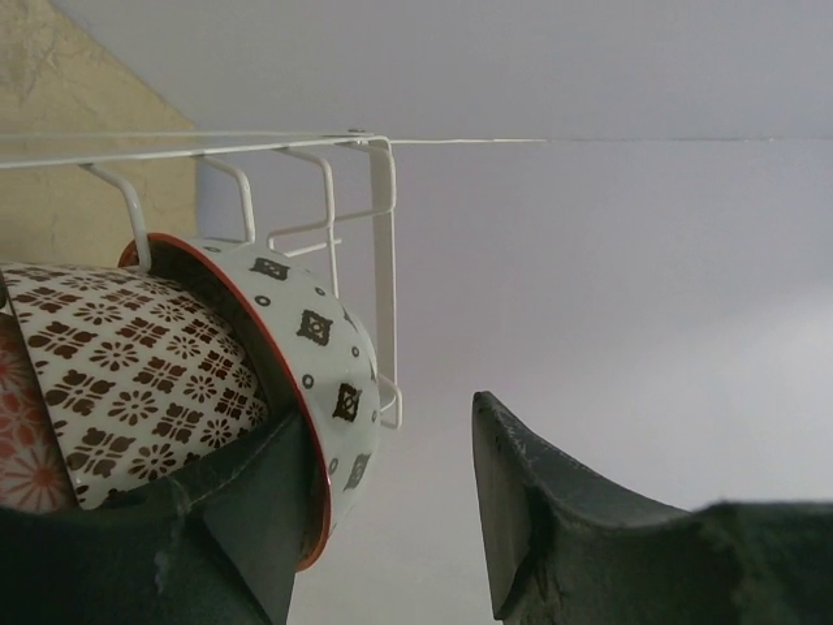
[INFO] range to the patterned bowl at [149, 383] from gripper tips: 6.6 cm
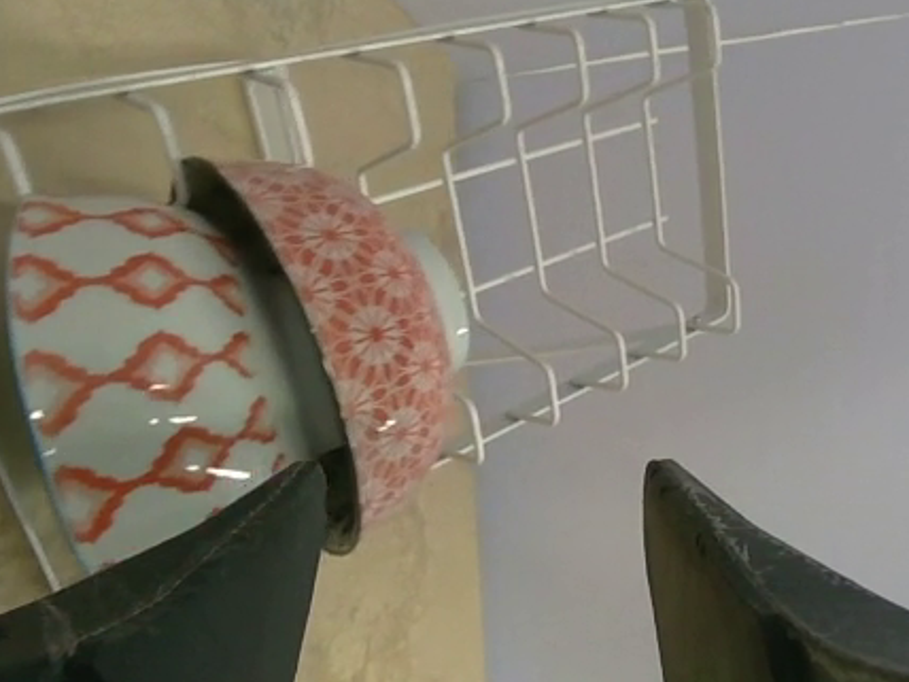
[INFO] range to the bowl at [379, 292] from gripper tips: 6.9 cm
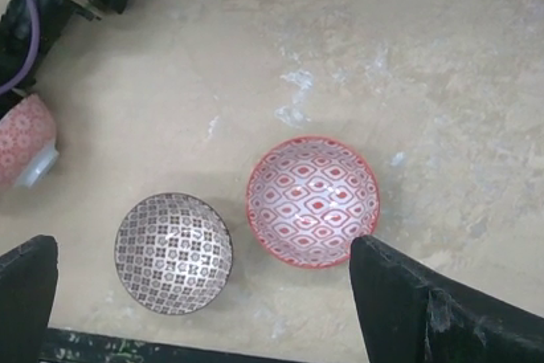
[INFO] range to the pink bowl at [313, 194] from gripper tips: 37.4 cm
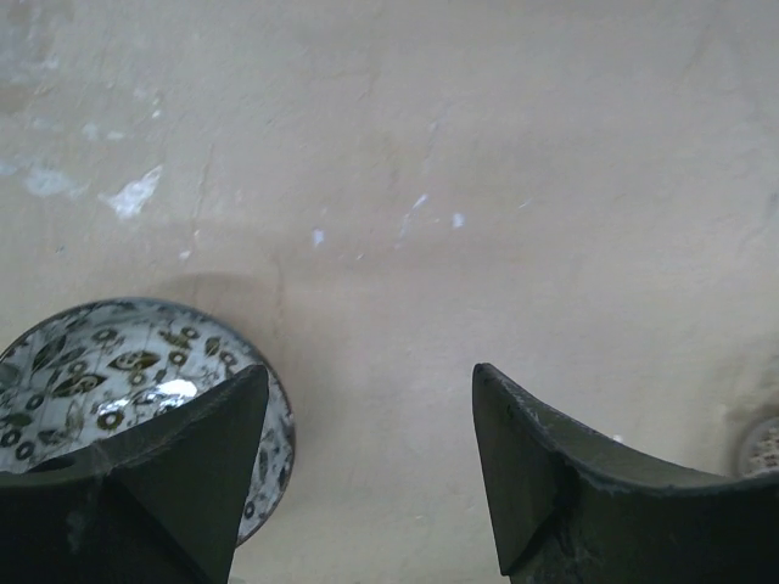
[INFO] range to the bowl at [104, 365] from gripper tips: 13.8 cm
